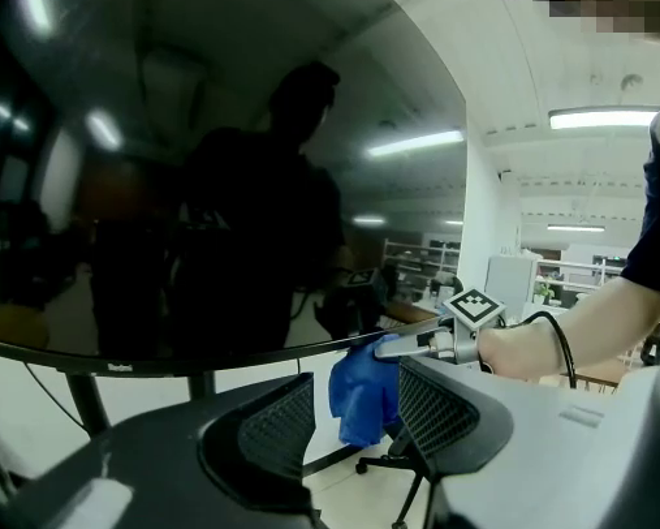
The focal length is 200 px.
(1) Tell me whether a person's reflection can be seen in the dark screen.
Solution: Yes, a person's dark silhouette is reflected in the screen.
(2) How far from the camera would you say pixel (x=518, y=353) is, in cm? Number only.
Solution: 15.9
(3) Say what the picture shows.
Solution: A gripper's dark jaws are in front of a large black screen in a bright office-like room, with a blue cloth against the screen's lower edge and a person's arm reaching in from the right.
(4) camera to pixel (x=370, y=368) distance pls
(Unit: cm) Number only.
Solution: 23.0
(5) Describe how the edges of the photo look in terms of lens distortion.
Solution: The wide-angle lens makes straight lines look curved, especially toward the edges.
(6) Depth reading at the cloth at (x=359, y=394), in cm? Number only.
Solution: 20.7
